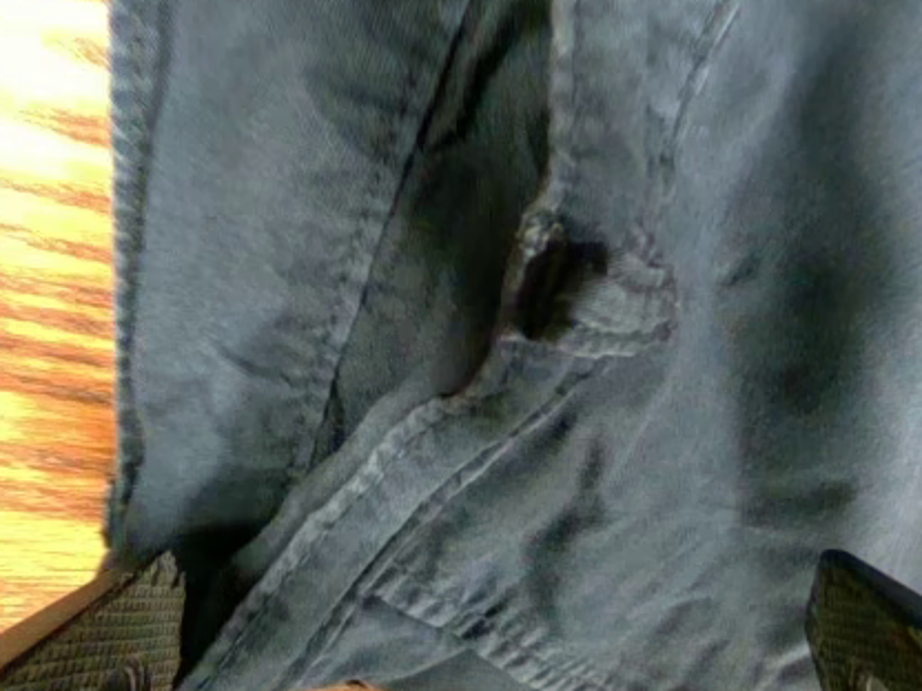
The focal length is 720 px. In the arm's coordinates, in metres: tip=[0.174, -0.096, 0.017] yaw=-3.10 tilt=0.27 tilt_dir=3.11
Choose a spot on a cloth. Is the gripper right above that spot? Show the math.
Cloth: at (666, 240)
Spot straight below the gripper: (457, 475)
Gap right in the picture ≈ 0.035 m
Gap up in the picture ≈ 0.035 m
Picture right, in the arm's axes = (cos(yaw), sin(yaw)) = (cos(-3.10), sin(-3.10)) = (-0.999, -0.042)
Picture up, in the arm's axes = (-sin(yaw), cos(yaw)) = (0.042, -0.999)
Move = gap right * picture right + gap up * picture up = 0.035 * (-0.999, -0.042) + 0.035 * (0.042, -0.999) = (-0.033, -0.036) m
Goal = tip + move = (0.174, -0.096) + (-0.033, -0.036) = (0.141, -0.132) m
Distance to move = sqrt((-0.033)^2 + (-0.036)^2) = 0.049 m
Lined up (within 0.02 m)? 0.049 >= 0.02, so no
